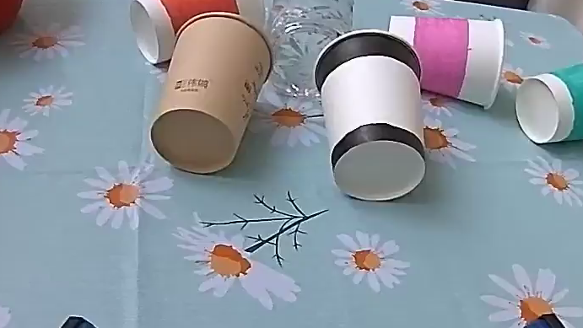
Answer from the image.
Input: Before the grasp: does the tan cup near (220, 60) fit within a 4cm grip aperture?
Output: No.
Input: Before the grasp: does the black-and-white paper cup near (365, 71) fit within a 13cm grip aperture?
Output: Yes.
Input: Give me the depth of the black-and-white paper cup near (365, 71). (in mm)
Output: The black-and-white paper cup near (365, 71) sits about 313mm away.
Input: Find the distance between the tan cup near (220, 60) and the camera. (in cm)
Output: 30.2cm or so.
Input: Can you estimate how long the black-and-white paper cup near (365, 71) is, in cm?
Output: About 11.1cm, I think.
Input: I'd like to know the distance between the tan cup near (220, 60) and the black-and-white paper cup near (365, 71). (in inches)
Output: Roughly 3.5in.
